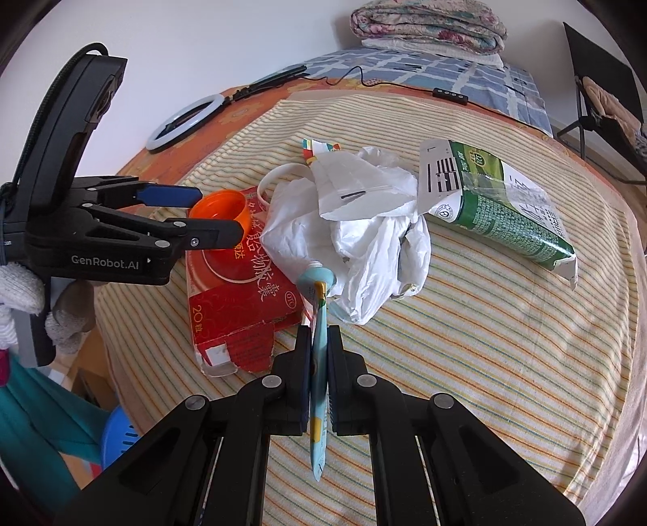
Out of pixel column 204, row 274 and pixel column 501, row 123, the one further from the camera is pixel column 501, row 123.
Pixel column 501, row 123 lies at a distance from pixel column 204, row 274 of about 0.403 m.
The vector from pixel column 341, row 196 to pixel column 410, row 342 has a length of 0.095 m.
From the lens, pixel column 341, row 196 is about 0.134 m away.
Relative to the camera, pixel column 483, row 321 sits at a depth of 0.132 m.
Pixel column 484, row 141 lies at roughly 0.219 m from the camera.
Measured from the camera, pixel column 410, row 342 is 0.138 m away.
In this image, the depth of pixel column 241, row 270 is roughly 0.162 m.
